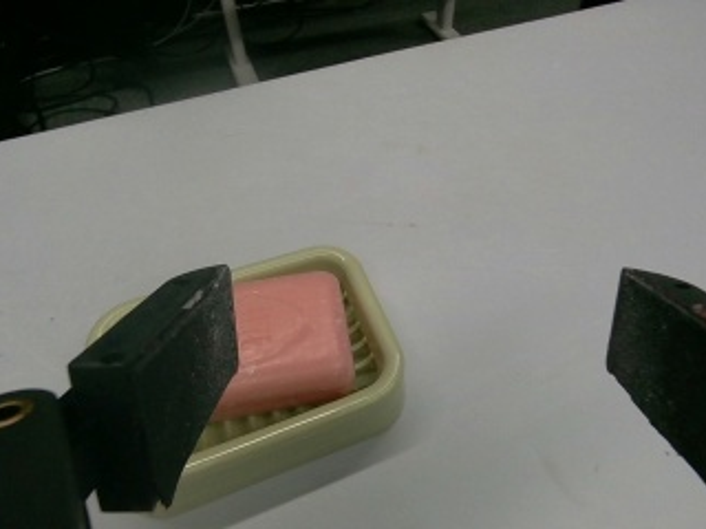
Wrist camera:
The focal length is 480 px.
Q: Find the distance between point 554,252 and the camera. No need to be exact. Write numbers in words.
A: twenty-six centimetres
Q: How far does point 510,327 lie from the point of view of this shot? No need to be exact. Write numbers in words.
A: twenty-four centimetres
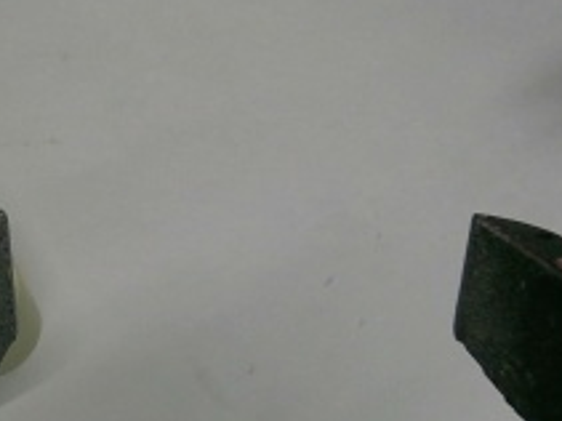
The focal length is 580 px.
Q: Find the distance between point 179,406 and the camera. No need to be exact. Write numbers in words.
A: twenty-one centimetres
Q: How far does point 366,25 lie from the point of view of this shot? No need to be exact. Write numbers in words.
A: thirty-eight centimetres
